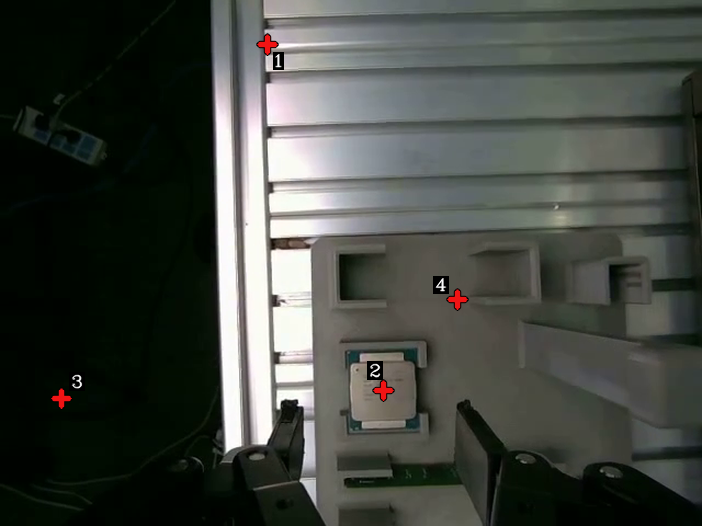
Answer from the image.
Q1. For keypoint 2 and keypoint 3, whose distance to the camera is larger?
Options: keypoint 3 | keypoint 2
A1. keypoint 3

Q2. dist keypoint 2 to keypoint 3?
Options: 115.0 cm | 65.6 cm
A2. 115.0 cm

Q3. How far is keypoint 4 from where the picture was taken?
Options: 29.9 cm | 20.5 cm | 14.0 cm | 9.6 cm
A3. 29.9 cm

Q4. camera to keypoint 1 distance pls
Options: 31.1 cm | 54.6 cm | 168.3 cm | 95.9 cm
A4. 31.1 cm

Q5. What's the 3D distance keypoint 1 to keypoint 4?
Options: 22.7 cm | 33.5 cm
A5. 22.7 cm

